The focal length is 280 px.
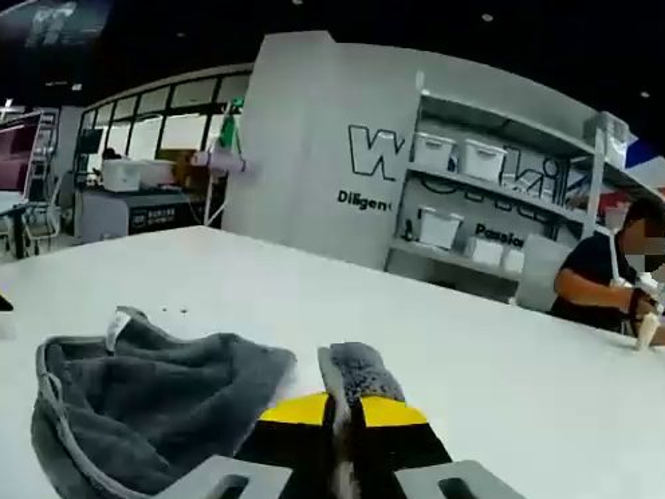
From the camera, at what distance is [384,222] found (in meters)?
2.532

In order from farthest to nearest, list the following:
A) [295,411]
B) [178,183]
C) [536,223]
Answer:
[178,183] → [536,223] → [295,411]

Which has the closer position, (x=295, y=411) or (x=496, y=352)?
(x=295, y=411)

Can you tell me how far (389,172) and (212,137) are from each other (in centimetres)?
246.3

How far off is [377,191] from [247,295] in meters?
2.139

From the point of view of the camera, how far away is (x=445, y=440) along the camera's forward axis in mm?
243

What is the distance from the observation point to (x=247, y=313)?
18.47 inches

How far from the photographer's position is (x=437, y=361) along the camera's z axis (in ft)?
1.371

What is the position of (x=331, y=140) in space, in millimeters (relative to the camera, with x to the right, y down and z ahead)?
(-12, -1024, 2516)

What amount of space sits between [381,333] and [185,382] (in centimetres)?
34.8

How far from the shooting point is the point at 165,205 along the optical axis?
2.100 metres

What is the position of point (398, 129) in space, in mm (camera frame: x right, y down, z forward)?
(591, -1094, 2357)

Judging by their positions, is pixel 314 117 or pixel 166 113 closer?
pixel 314 117

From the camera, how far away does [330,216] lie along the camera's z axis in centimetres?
265.0

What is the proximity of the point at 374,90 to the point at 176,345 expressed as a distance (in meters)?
2.664

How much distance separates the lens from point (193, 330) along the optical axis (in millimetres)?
374

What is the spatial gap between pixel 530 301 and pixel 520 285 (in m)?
0.093

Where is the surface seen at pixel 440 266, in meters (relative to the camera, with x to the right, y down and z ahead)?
(0.924, 0.140, 2.306)

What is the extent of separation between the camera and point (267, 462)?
5.8 centimetres

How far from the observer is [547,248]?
107.6 cm

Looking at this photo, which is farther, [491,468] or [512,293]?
[512,293]

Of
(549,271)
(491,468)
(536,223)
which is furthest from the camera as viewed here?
(536,223)

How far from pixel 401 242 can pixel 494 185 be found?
751 mm
